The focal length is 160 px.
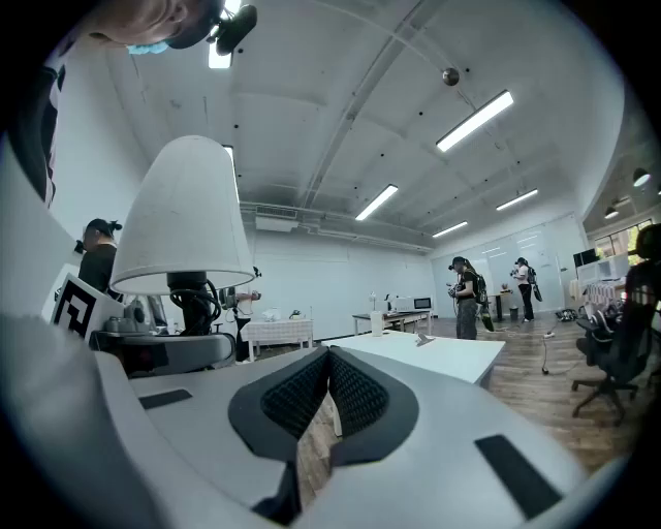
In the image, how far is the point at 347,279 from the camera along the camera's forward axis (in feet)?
13.488

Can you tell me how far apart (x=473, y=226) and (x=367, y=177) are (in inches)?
161.17

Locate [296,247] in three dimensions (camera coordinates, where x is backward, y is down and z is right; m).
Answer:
(-3.756, -0.475, -0.851)

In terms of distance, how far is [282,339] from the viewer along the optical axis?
6.763 ft

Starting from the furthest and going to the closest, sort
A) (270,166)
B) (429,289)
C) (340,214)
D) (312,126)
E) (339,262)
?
(429,289)
(339,262)
(340,214)
(270,166)
(312,126)

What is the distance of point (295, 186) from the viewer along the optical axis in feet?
9.604

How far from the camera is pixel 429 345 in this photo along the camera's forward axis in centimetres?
70.2

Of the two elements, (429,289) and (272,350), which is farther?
(429,289)

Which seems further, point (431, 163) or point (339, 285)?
point (339, 285)

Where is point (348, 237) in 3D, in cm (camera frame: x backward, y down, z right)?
(-397.1, -76.8, 43.8)

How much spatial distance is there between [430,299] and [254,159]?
3.581 m

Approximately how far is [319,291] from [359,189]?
2634mm

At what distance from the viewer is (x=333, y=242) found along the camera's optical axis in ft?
13.642

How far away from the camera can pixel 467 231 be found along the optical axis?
4236mm

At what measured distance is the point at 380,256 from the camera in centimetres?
470.2

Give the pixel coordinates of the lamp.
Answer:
(186, 217)

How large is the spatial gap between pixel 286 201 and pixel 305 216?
56.9 centimetres

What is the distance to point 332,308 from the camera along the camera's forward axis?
12.483 feet
